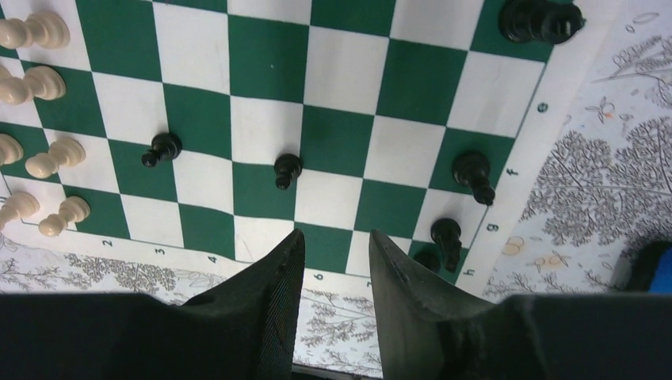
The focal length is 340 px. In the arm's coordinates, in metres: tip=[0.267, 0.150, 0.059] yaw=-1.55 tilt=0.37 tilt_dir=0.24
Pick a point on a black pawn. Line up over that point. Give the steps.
Black pawn: at (164, 150)
Going straight down, the gripper lands at: (345, 180)
Offset right in the picture ≈ -0.097 m
Offset up in the picture ≈ 0.020 m
Picture right, in the arm's axes = (cos(yaw), sin(yaw)) = (cos(-1.55), sin(-1.55)) = (0.021, -1.000)
Picture up, in the arm's axes = (-sin(yaw), cos(yaw)) = (1.000, 0.021)
Move = offset right · picture right + offset up · picture up = -0.097 · (0.021, -1.000) + 0.020 · (1.000, 0.021) = (0.018, 0.097) m
Target = tip + move = (0.267, 0.150) + (0.018, 0.097) = (0.285, 0.247) m
Length of the move = √(0.018² + 0.097²) = 0.099 m
Lined up already (within 0.02 m)? 0.099 ≥ 0.02, so no
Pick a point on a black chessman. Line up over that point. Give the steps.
Black chessman: at (288, 166)
Going straight down, the gripper lands at: (345, 180)
Offset right in the picture ≈ -0.031 m
Offset up in the picture ≈ 0.012 m
Picture right, in the arm's axes = (cos(yaw), sin(yaw)) = (cos(-1.55), sin(-1.55)) = (0.021, -1.000)
Picture up, in the arm's axes = (-sin(yaw), cos(yaw)) = (1.000, 0.021)
Move = offset right · picture right + offset up · picture up = -0.031 · (0.021, -1.000) + 0.012 · (1.000, 0.021) = (0.011, 0.031) m
Target = tip + move = (0.267, 0.150) + (0.011, 0.031) = (0.278, 0.181) m
Length of the move = √(0.011² + 0.031²) = 0.033 m
Lined up already (within 0.02 m)? 0.033 ≥ 0.02, so no
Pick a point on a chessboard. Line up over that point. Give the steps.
Chessboard: at (374, 87)
Going straight down, the gripper lands at: (345, 180)
Offset right in the picture ≈ 0.014 m
Offset up in the picture ≈ 0.053 m
Picture right, in the arm's axes = (cos(yaw), sin(yaw)) = (cos(-1.55), sin(-1.55)) = (0.021, -1.000)
Picture up, in the arm's axes = (-sin(yaw), cos(yaw)) = (1.000, 0.021)
Move = offset right · picture right + offset up · picture up = 0.014 · (0.021, -1.000) + 0.053 · (1.000, 0.021) = (0.053, -0.013) m
Target = tip + move = (0.267, 0.150) + (0.053, -0.013) = (0.320, 0.137) m
Length of the move = √(0.053² + (-0.013)²) = 0.055 m
Lined up already (within 0.02 m)? 0.055 ≥ 0.02, so no
